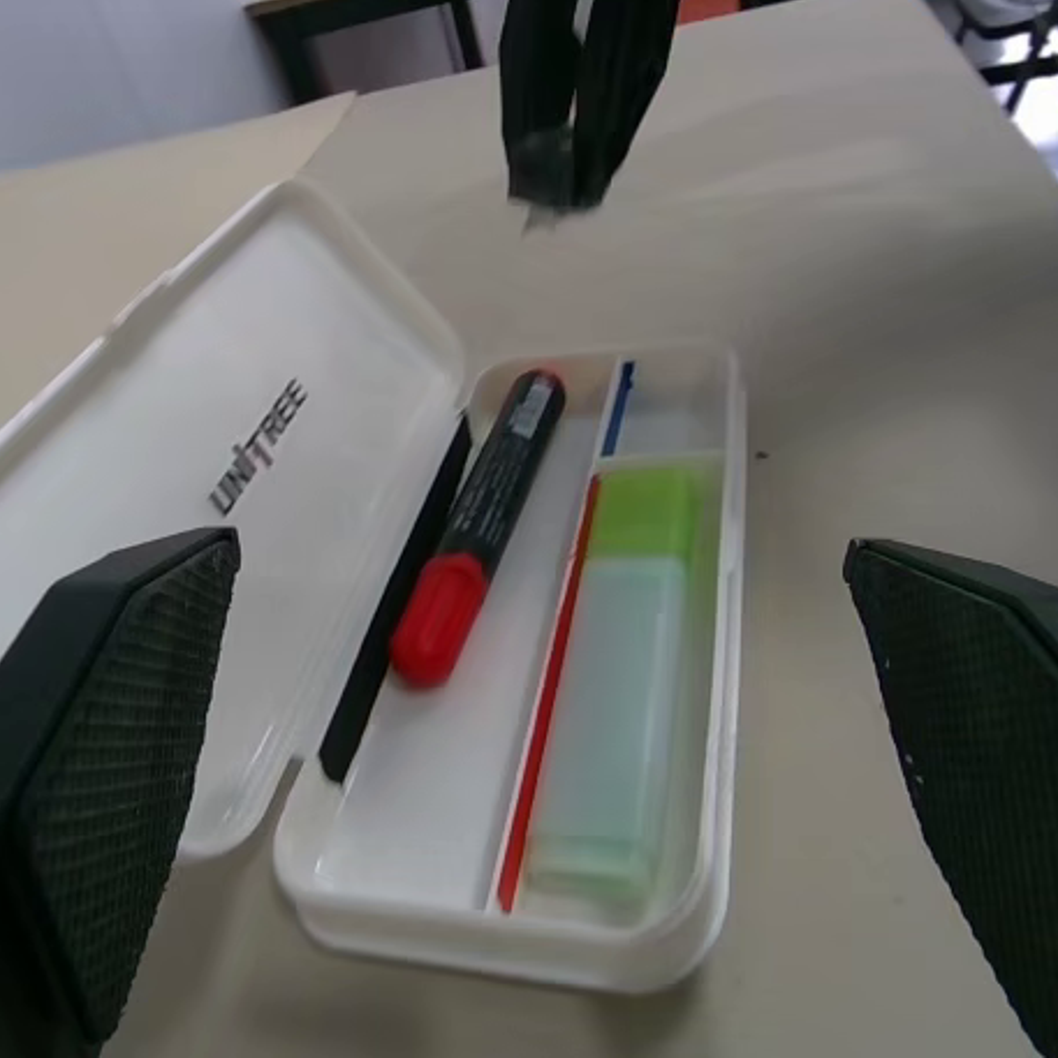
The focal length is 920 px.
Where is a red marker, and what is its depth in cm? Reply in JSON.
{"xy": [427, 642], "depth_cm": 22.6}
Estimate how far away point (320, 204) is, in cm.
29.0
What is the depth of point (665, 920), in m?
0.151
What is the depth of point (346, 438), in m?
0.262
